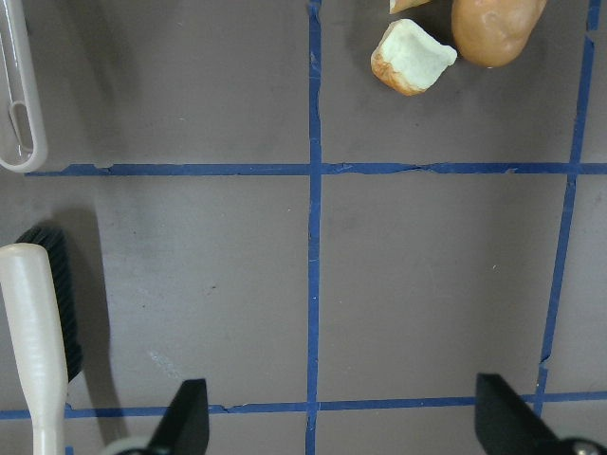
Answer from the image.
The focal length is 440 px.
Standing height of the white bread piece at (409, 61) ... 3.4 cm
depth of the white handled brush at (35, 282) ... 34.7 cm
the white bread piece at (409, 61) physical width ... 5.4 cm
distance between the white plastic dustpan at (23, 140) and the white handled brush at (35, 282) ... 12.3 cm
